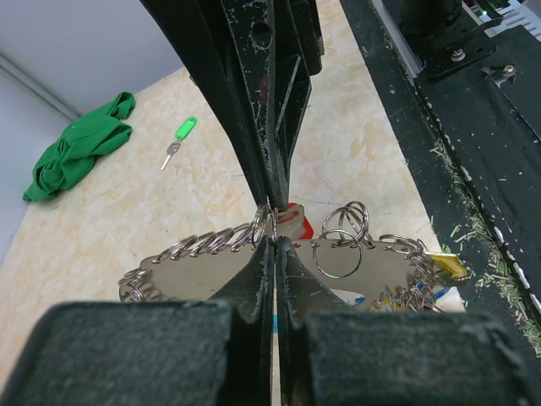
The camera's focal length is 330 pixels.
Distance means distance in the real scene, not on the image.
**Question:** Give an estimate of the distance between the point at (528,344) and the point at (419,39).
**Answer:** About 33.5 centimetres.

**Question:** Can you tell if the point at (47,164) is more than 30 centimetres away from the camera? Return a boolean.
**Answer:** True

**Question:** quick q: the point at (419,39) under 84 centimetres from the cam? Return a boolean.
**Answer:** True

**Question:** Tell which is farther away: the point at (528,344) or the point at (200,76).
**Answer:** The point at (528,344).

